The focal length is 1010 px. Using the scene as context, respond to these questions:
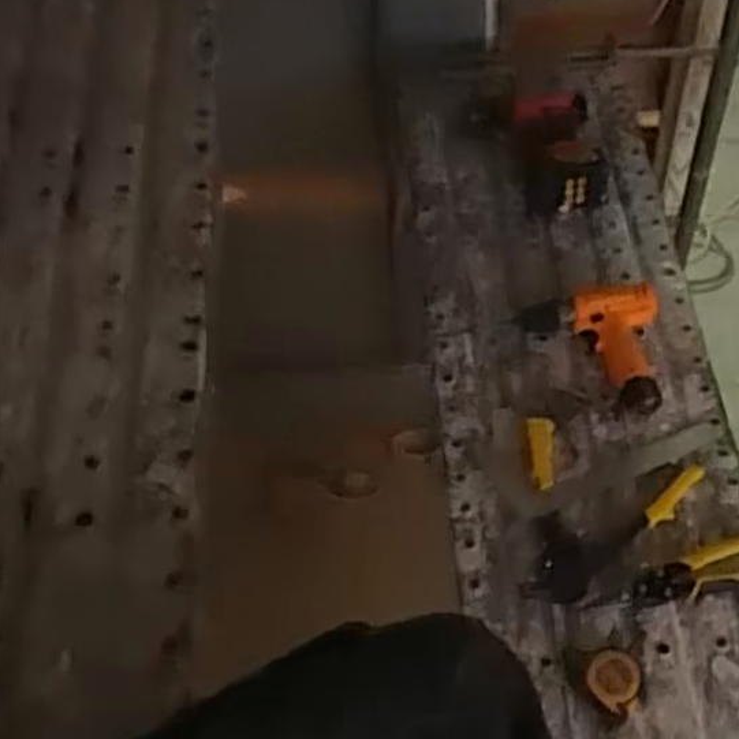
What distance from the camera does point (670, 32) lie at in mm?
1708

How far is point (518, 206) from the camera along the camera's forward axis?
154.9 cm

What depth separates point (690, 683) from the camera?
1.086 meters

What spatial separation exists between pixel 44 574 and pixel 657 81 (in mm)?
1466

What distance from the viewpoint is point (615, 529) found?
3.847ft

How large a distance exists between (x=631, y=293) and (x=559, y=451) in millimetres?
242

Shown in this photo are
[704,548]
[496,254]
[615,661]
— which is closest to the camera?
[615,661]

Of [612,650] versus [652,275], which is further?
[652,275]

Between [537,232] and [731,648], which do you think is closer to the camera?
[731,648]

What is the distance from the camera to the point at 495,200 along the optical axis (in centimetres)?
155.7

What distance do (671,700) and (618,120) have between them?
951 millimetres

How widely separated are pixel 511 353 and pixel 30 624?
2.563 feet

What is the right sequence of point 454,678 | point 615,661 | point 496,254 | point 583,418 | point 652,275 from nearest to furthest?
1. point 454,678
2. point 615,661
3. point 583,418
4. point 652,275
5. point 496,254

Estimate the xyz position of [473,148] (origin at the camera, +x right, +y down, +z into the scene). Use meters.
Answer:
(0.170, -0.345, 1.619)

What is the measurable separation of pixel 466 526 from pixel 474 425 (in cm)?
13.8

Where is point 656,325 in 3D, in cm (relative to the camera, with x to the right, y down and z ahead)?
(39.3, -6.0, 134.8)

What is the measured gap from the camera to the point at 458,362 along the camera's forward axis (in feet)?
4.563

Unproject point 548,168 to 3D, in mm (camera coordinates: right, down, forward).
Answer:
(275, -302, 1534)

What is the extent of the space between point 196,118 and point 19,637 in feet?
1.737

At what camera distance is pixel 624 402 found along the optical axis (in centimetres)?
127.4

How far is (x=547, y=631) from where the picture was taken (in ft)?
3.686

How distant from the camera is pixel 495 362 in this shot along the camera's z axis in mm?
1365

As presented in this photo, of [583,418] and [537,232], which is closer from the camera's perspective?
[583,418]
